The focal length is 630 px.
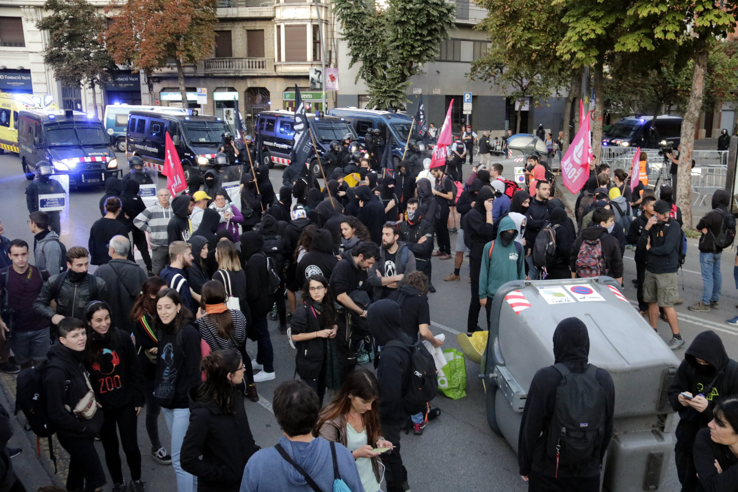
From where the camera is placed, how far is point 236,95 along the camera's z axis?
4206cm

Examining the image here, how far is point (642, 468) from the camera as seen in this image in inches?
173

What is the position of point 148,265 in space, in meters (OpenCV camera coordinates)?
(-3.62, 0.32, 10.27)

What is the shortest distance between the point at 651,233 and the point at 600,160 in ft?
50.5

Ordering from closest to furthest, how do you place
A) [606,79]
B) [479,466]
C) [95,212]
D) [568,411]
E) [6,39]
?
[568,411]
[479,466]
[95,212]
[606,79]
[6,39]

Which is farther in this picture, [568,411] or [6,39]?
[6,39]

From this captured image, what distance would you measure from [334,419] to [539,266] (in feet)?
15.6

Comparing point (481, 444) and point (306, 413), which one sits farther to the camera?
point (481, 444)

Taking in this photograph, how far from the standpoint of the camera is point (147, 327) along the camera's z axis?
4945 millimetres

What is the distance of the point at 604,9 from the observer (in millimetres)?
15391

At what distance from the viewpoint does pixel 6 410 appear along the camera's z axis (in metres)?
5.72

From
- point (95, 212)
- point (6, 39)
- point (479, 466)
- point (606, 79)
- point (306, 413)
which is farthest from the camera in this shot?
point (6, 39)

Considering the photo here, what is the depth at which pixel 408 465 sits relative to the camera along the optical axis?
207 inches

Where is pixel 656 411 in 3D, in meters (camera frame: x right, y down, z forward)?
(2.03, 1.17, 4.42)

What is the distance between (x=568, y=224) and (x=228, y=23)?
39.5 meters

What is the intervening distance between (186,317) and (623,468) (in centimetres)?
332

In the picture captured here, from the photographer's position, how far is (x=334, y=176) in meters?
11.0

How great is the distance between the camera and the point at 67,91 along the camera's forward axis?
4603 centimetres

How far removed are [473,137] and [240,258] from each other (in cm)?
2451

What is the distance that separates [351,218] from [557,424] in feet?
14.2

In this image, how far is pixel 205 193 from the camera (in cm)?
870

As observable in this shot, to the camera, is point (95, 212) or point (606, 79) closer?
point (95, 212)

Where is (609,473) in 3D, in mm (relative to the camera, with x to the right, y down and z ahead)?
(1694, 1605, 4414)
